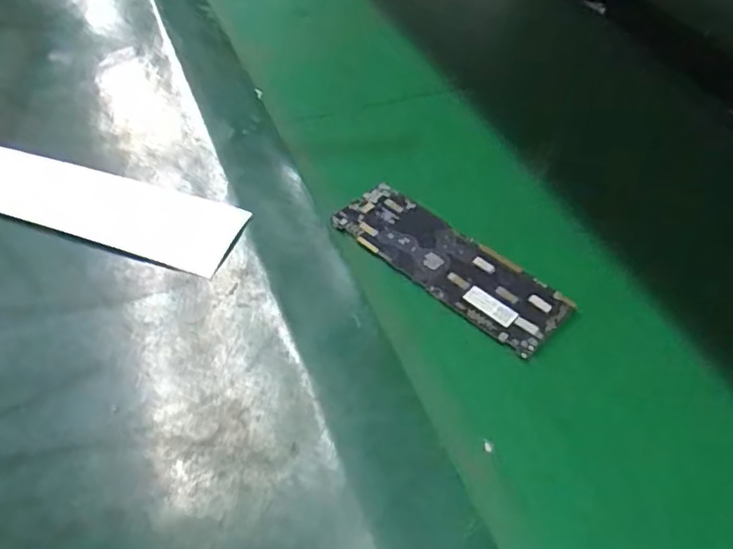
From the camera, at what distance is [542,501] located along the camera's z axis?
0.757ft

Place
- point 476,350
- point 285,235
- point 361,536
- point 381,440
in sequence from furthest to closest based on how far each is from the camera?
1. point 285,235
2. point 476,350
3. point 381,440
4. point 361,536

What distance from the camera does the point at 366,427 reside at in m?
0.238

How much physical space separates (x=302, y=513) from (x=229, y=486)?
0.102 ft

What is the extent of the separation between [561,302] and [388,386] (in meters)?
0.098

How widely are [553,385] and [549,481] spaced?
0.043 metres

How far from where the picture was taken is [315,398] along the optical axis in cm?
24.7

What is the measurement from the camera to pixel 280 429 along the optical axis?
9.51 inches

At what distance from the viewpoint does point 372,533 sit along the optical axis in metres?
0.214

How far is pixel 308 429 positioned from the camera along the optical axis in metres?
0.239

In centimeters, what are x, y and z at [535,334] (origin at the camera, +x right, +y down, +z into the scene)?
(7.7, 2.8, 27.5)

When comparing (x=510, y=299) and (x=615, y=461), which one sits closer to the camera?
(x=615, y=461)

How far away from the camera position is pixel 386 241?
1.024 ft

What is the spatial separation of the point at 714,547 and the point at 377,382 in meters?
0.135

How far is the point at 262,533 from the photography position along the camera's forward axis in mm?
215

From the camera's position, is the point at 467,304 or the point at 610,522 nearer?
the point at 610,522

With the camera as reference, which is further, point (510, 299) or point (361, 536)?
point (510, 299)

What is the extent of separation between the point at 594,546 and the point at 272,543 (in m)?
0.117

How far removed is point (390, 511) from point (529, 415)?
0.074 metres

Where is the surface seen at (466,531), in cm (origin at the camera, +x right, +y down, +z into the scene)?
(3.5, 9.2, 21.3)

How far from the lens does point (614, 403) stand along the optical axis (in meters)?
0.252

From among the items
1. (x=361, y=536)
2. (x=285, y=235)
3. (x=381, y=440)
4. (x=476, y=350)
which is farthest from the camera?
(x=285, y=235)

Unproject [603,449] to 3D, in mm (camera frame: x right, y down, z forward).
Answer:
(95, 70, 242)
